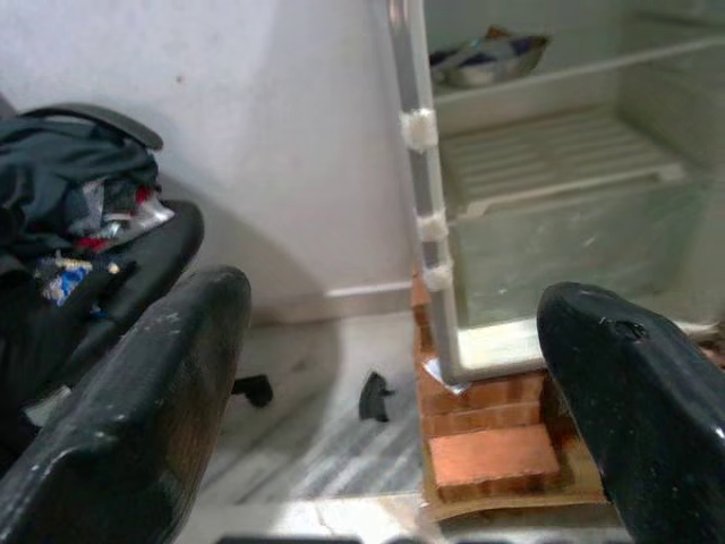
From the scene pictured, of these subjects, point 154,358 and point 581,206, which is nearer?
point 154,358

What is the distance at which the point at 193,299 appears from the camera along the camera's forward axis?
77 mm

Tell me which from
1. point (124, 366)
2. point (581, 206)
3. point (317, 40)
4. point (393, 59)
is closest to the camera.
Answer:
point (124, 366)

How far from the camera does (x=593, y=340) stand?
0.079 metres

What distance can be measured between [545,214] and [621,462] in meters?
0.639

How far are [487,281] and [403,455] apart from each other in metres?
0.393

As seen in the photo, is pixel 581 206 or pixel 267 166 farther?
pixel 267 166

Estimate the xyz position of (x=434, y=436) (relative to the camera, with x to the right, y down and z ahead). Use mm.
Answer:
(130, 301, 837)

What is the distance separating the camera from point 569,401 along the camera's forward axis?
3.45 inches

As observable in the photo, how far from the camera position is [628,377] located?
0.069 metres

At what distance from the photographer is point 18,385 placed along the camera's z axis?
0.579m

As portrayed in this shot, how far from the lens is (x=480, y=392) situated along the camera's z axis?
2.540 feet

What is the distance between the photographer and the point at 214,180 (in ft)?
3.358

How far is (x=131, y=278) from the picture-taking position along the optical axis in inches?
28.69

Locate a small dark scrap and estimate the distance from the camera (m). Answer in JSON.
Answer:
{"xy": [372, 398], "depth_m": 1.003}

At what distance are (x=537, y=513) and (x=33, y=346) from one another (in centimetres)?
80.1

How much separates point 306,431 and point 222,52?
0.780 meters

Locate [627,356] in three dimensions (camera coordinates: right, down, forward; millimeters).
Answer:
(40, 13, 70)
